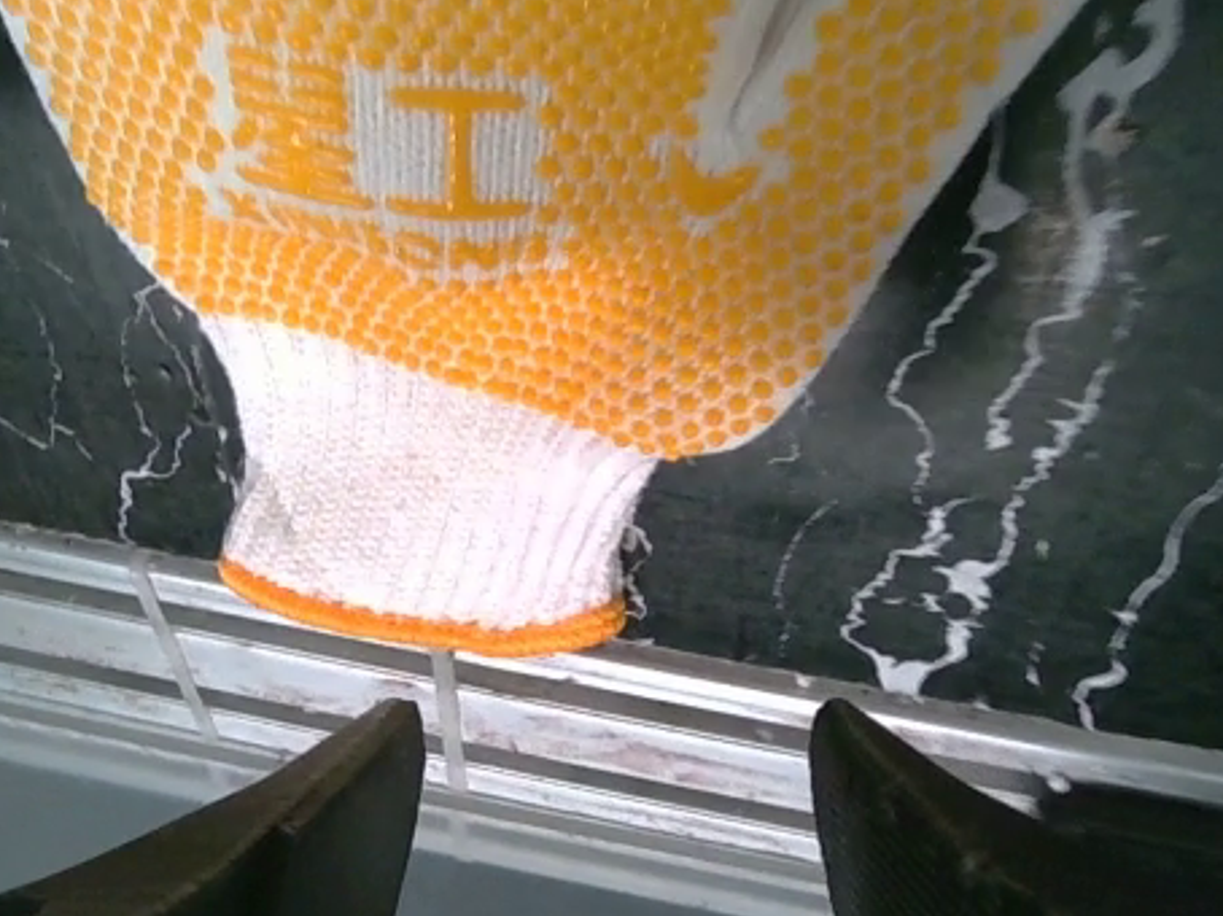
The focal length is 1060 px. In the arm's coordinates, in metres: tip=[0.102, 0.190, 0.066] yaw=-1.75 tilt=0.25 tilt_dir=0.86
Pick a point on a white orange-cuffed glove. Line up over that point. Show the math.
White orange-cuffed glove: pixel (515, 208)
Going straight down, the gripper lands at: (688, 491)
Gap right in the image ≈ -0.022 m
Gap up in the image ≈ 0.058 m
Image right, in the arm's axes = (cos(yaw), sin(yaw)) = (cos(-1.75), sin(-1.75)) = (-0.178, -0.984)
Image up, in the arm's axes = (-sin(yaw), cos(yaw)) = (0.984, -0.178)
Move = gap right × image right + gap up × image up = -0.022 × (-0.178, -0.984) + 0.058 × (0.984, -0.178) = (0.061, 0.011) m
Goal = tip + move = (0.102, 0.190) + (0.061, 0.011) = (0.163, 0.201) m
Length of the move = √(0.061² + 0.011²) = 0.062 m
Lined up before the move (within 0.02 m)? 0.062 ≥ 0.02, so no
